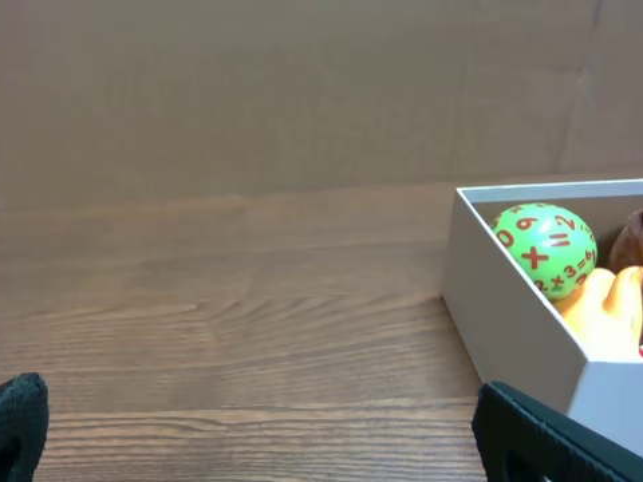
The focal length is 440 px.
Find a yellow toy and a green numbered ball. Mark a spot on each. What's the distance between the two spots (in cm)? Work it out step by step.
Yellow toy: at (602, 308), depth ≈ 26.5 cm
Green numbered ball: at (541, 233), depth ≈ 26.7 cm
Gap in the image plane ≈ 5.9 cm
Depth gap = 26.7 − 26.5 = 0.2 cm
Distance = √(gap in the image plane² + depth gap²) = √(5.9² + 0.2²) = 5.9 cm
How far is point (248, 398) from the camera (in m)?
0.311
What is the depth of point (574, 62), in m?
0.527
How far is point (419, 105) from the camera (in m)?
0.555
